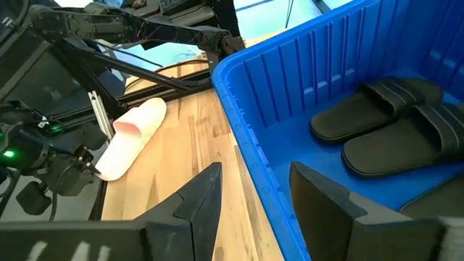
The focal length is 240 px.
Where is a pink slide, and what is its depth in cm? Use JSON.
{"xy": [138, 124], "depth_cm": 57.4}
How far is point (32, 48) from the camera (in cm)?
32.8
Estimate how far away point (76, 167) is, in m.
0.386
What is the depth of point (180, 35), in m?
0.469
